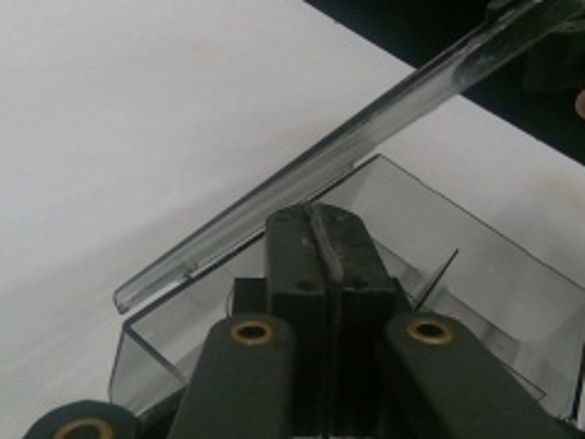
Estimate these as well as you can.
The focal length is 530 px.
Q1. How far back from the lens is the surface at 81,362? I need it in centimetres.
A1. 17.5 centimetres, roughly.

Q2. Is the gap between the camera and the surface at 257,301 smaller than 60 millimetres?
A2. No

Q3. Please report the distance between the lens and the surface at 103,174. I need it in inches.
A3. That's 10.1 inches.

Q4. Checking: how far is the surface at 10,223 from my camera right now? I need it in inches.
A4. It's 8.3 inches away.

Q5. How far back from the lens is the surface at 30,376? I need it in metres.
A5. The camera is 0.164 metres from the surface at 30,376.

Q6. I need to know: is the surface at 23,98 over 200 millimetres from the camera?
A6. Yes

